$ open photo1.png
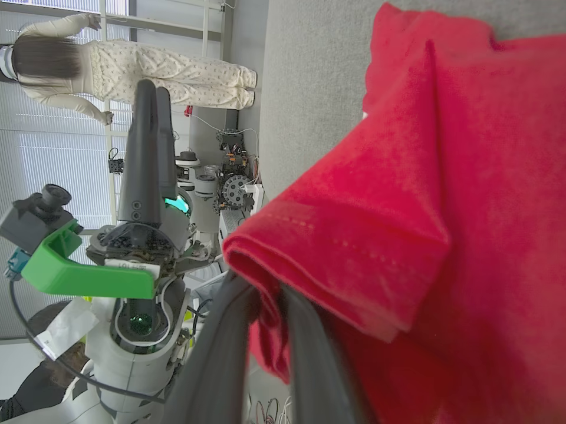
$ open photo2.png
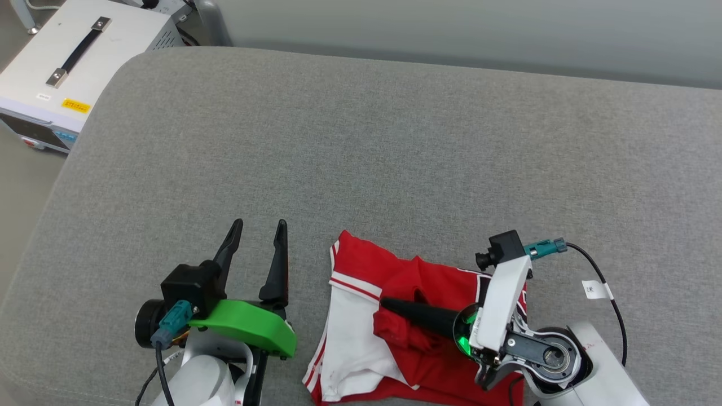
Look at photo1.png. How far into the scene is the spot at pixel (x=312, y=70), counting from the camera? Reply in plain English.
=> It's roughly 10.1 inches from the lens.
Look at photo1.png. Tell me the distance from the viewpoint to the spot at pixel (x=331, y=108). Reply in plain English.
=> Maybe 9.1 inches.
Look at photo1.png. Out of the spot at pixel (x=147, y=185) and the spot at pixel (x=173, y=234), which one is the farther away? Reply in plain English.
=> That would be the spot at pixel (x=173, y=234).
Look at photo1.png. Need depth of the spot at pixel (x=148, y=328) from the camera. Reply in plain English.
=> 8.6 inches.
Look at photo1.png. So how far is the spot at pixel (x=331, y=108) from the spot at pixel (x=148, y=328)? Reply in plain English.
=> roughly 8.9 inches
